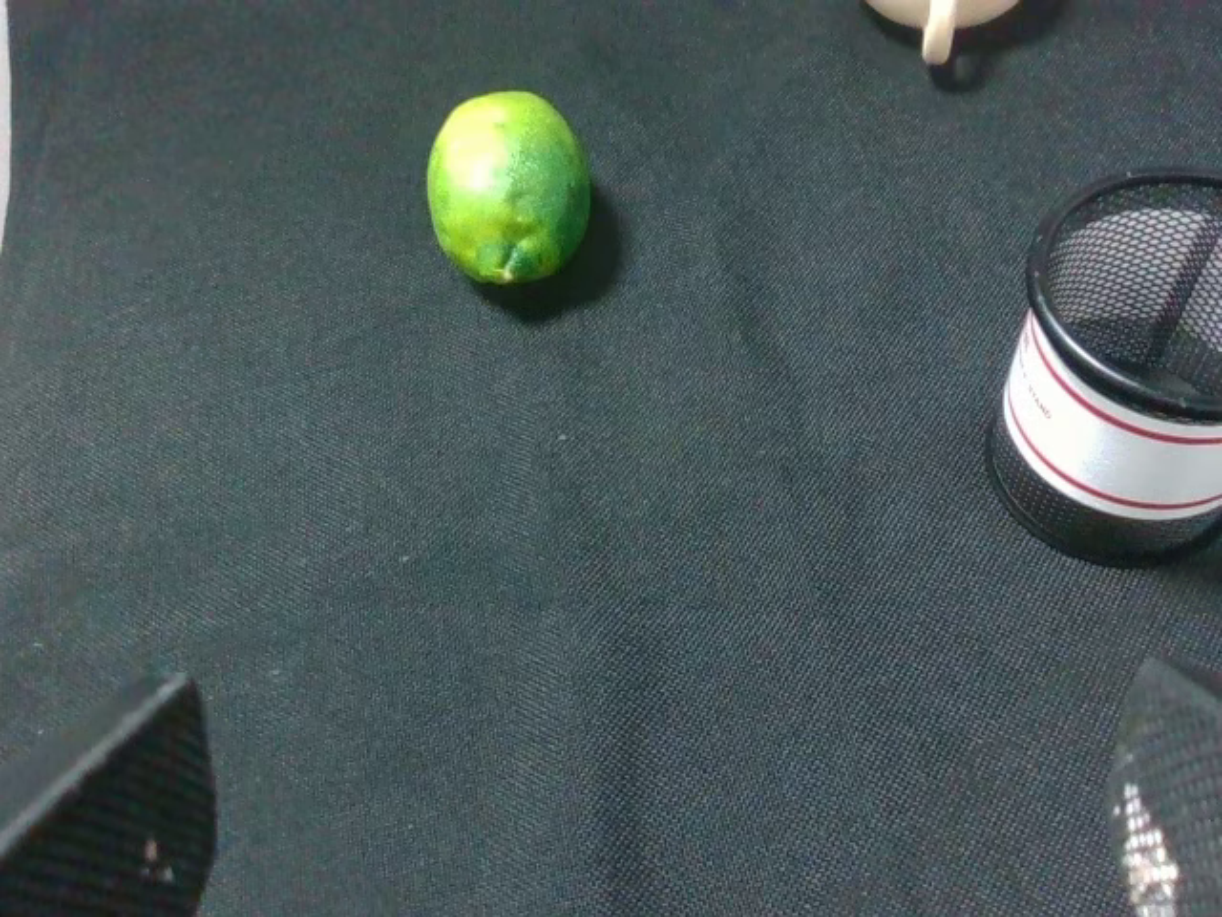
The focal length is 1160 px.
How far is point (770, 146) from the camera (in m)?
0.502
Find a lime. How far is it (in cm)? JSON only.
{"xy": [510, 186], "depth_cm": 42.8}
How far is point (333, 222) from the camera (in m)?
0.499
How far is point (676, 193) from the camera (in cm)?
49.1
